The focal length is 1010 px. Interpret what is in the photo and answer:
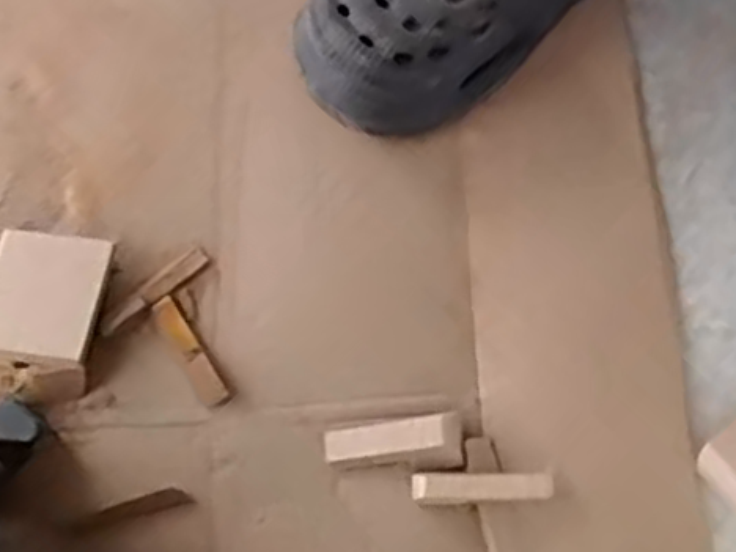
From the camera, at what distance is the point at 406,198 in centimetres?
58.1

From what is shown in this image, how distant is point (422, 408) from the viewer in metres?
0.539

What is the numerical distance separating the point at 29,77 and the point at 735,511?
478mm

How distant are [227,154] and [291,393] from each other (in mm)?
150

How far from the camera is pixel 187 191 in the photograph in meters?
0.595

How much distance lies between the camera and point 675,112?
58.4cm

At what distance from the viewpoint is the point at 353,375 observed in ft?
1.800

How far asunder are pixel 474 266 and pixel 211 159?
16.7cm

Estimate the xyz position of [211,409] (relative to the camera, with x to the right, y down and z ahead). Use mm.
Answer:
(-83, 72, 550)

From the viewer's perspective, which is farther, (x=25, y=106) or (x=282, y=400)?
(x=25, y=106)

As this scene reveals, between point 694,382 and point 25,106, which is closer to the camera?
point 694,382

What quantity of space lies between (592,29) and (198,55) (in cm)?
24.3

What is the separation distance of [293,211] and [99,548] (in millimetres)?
207

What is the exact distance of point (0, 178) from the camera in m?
0.608

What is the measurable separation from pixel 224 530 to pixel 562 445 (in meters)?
0.179

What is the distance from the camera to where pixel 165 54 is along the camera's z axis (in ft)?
2.093

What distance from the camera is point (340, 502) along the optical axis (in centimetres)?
52.2

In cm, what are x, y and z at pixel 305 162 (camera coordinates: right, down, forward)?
(-3.6, -6.6, 59.4)

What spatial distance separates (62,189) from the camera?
603 millimetres

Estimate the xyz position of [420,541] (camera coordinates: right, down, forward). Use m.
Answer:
(0.027, 0.133, 0.505)

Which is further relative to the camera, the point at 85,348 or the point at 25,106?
the point at 25,106
